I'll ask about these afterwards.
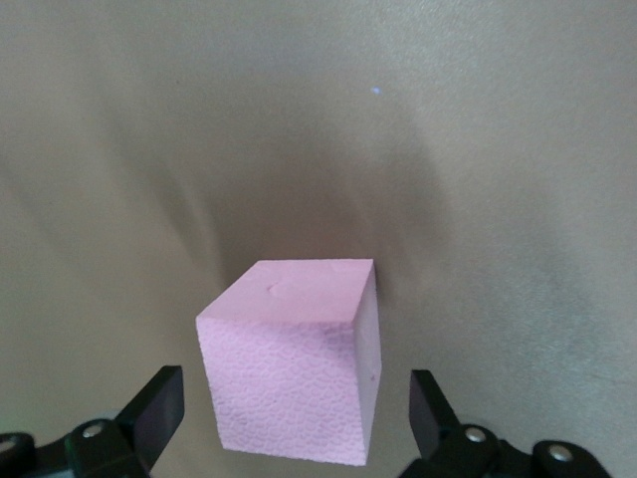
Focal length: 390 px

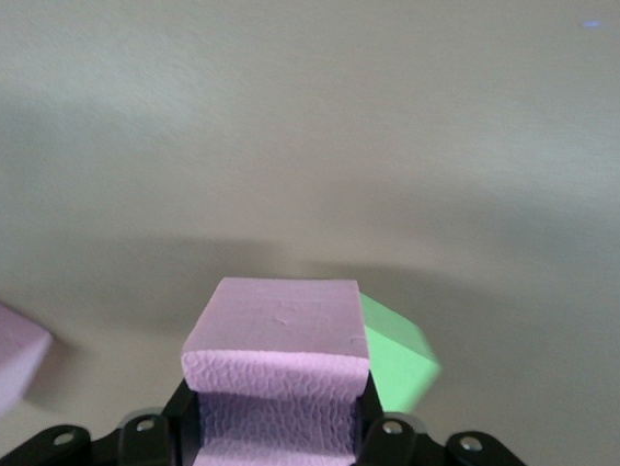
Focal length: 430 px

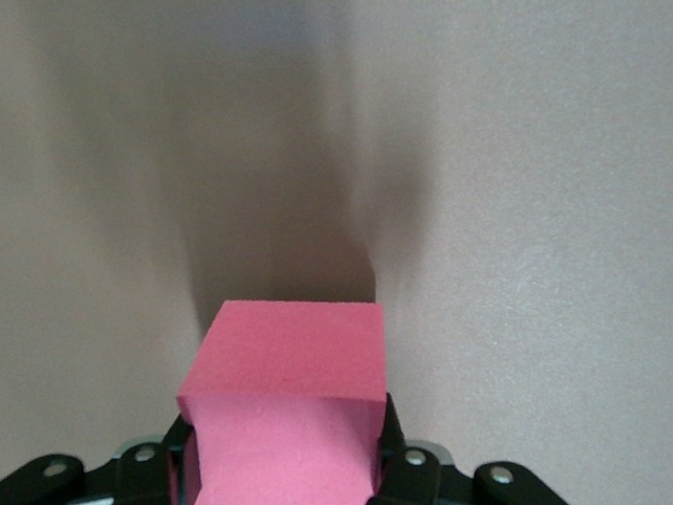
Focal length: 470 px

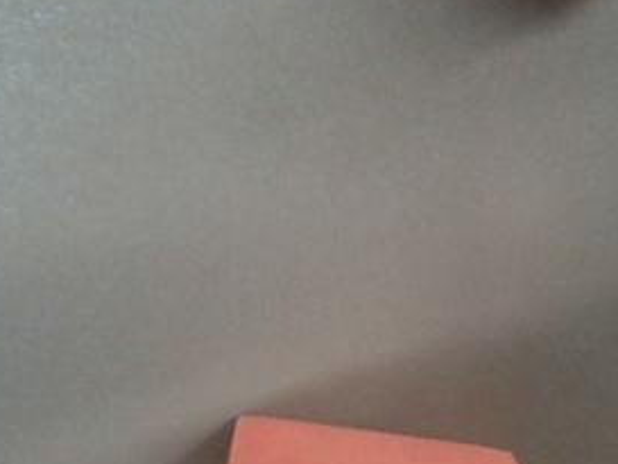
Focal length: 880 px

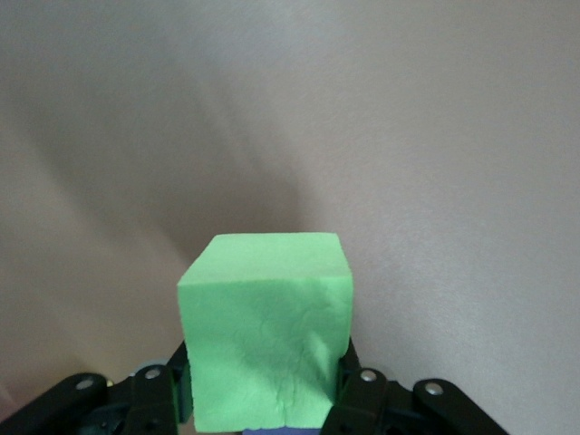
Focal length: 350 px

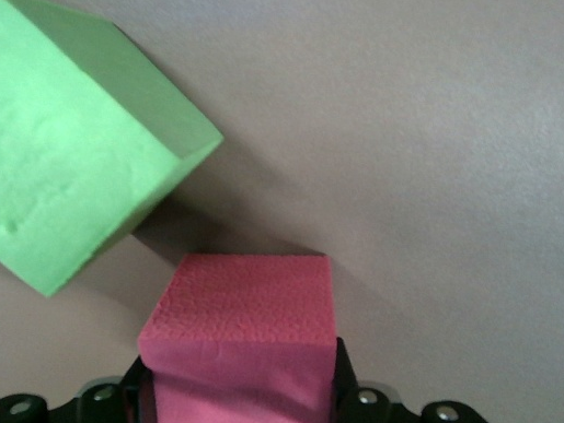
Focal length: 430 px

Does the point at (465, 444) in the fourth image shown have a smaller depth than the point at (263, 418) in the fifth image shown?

no

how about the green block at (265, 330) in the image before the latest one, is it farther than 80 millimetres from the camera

yes

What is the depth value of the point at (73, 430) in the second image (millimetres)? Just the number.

107

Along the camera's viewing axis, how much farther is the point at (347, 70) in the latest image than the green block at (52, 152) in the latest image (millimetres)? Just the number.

46

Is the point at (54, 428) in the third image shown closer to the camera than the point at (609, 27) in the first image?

no

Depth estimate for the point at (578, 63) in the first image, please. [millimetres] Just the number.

143

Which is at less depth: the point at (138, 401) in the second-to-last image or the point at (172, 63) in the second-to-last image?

point at (138, 401) in the second-to-last image

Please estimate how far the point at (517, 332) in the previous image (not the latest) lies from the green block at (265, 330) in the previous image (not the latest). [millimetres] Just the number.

191

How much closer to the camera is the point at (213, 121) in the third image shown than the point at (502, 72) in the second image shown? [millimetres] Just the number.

80

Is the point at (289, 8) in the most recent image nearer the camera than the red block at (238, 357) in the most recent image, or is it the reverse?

red block at (238, 357) in the most recent image

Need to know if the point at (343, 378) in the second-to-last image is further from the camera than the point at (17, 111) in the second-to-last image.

no

